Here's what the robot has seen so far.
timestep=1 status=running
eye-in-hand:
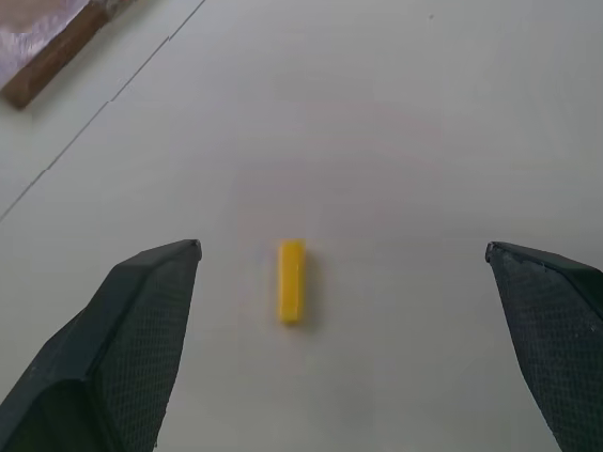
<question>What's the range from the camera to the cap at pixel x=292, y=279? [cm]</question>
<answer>17 cm.</answer>
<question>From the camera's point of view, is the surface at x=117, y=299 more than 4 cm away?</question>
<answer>Yes.</answer>
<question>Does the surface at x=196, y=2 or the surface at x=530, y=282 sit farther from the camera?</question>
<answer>The surface at x=196, y=2.</answer>
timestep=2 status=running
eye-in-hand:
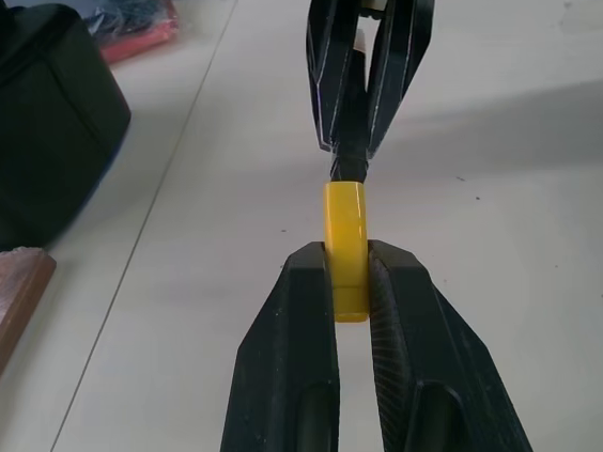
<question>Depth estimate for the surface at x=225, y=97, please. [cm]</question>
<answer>40 cm.</answer>
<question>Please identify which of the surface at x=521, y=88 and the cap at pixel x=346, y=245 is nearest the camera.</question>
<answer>The cap at pixel x=346, y=245.</answer>
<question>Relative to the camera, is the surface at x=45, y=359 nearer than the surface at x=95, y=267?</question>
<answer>Yes.</answer>
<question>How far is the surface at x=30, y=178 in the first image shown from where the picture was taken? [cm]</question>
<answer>23 cm.</answer>
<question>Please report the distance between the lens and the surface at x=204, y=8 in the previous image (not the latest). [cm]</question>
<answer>27 cm.</answer>
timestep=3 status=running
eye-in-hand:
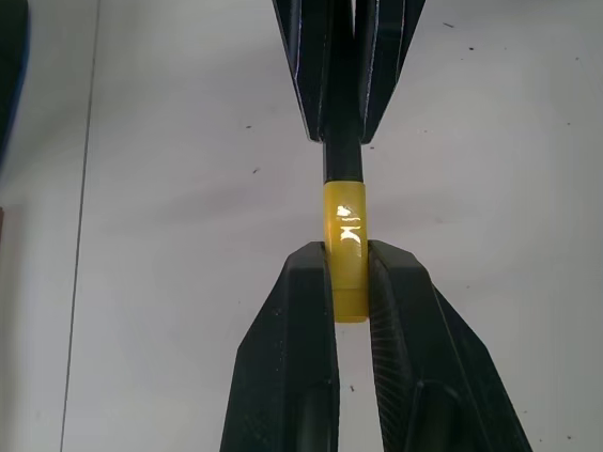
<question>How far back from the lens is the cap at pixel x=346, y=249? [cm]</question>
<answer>10 cm.</answer>
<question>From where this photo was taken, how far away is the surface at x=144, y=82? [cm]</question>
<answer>26 cm.</answer>
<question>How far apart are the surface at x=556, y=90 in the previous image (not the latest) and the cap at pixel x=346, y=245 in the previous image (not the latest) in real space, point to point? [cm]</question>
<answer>29 cm.</answer>
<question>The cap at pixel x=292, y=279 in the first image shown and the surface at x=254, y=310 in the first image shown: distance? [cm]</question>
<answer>2 cm.</answer>
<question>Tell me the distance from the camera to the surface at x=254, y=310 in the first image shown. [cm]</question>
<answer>18 cm.</answer>
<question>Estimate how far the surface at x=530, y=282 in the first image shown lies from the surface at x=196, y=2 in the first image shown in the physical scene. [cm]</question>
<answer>27 cm.</answer>
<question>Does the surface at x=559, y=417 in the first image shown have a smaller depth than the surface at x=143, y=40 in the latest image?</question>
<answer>Yes.</answer>
